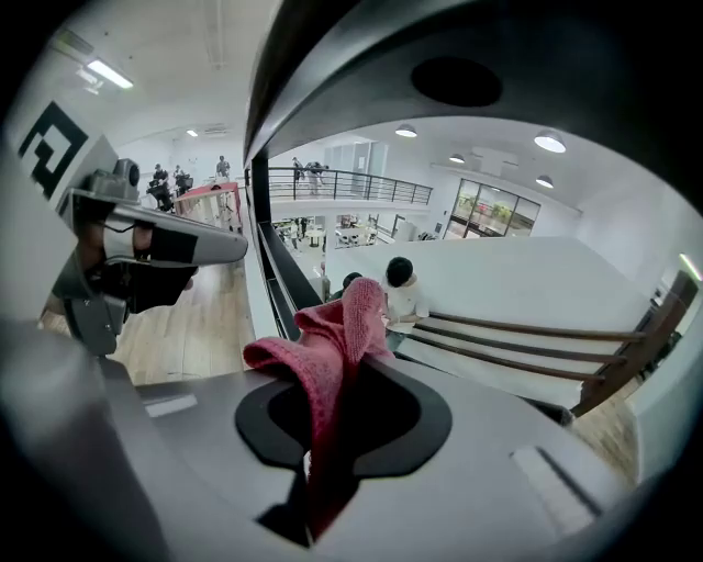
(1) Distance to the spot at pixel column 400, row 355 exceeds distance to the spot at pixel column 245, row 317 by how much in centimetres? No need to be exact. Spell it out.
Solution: Ninety-five centimetres.
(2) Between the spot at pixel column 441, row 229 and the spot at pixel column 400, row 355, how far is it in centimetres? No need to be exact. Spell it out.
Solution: Six hundred twenty-eight centimetres.
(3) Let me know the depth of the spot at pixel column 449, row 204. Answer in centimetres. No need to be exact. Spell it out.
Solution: Five hundred eighty-three centimetres.
